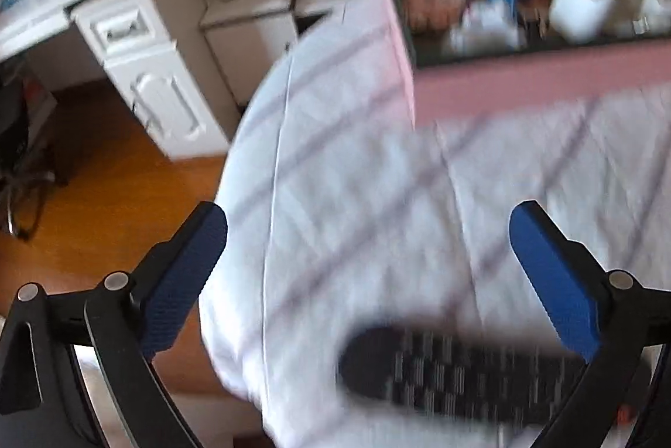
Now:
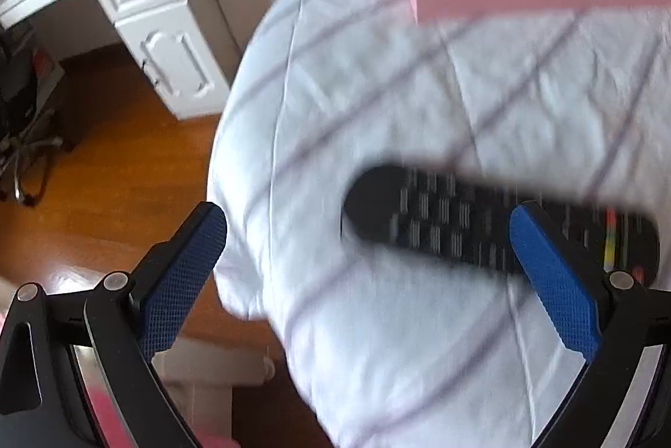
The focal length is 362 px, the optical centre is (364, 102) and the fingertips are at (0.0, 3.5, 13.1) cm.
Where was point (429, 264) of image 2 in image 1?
[423, 414]
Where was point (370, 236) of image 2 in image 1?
[365, 394]
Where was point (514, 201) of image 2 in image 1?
[511, 361]
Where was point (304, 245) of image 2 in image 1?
[301, 393]
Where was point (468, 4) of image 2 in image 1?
[471, 104]
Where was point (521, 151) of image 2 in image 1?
[522, 296]
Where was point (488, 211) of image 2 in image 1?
[483, 375]
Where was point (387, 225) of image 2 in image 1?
[382, 386]
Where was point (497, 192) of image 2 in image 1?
[494, 353]
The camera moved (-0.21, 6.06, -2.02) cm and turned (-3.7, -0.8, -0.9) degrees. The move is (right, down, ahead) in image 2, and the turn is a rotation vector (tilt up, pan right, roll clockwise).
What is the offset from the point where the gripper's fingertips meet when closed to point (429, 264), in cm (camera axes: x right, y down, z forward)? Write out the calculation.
Match in image 1: (423, 414)
Lens distortion: too large to triangulate
Estimated depth ≈ 13.9 cm
Right of the camera ≈ 2.7 cm
Down from the camera ≈ 6.8 cm
From the fingertips = (right, down, depth) - fingertips = (2.7, 6.8, 13.9) - (0.0, 3.5, 13.1) = (2.7, 3.3, 0.8) cm
Is that point where the fingertips would close? no
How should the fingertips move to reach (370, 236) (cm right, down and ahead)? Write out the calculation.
Match in image 1: (365, 394)
Lens distortion: too large to triangulate
Estimated depth ≈ 14.1 cm
Right of the camera ≈ 0.3 cm
Down from the camera ≈ 5.5 cm
From the fingertips = (right, down, depth) - fingertips = (0.3, 5.5, 14.1) - (0.0, 3.5, 13.1) = (0.3, 2.0, 1.0) cm
Is that point where the fingertips would close? no
